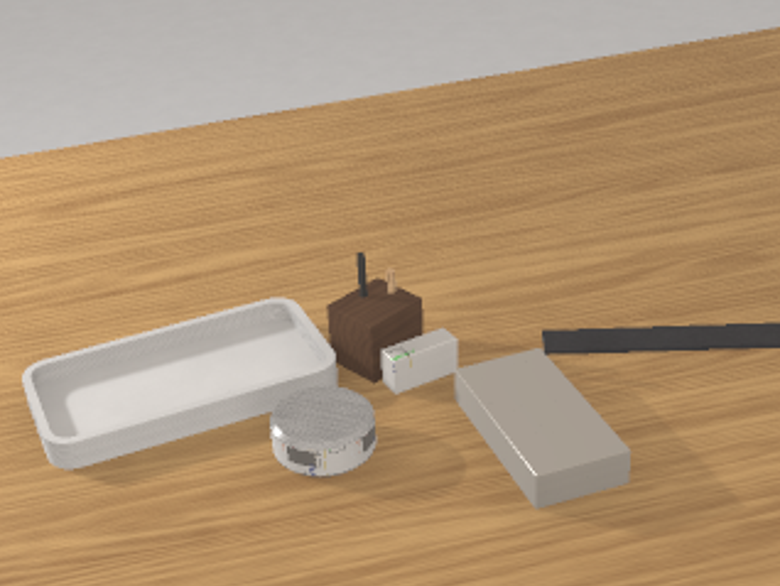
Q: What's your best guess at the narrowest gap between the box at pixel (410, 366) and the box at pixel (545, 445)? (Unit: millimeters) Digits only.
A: 35
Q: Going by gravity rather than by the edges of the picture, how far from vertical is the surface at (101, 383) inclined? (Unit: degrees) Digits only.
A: 90
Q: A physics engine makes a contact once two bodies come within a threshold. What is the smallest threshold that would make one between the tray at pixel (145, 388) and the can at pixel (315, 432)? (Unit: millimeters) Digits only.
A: 26
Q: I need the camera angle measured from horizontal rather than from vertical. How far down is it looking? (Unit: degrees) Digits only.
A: 31
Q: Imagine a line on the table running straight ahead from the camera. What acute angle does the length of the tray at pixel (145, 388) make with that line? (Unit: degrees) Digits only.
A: 68
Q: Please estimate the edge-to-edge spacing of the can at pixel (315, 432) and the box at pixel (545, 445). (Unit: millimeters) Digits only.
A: 80
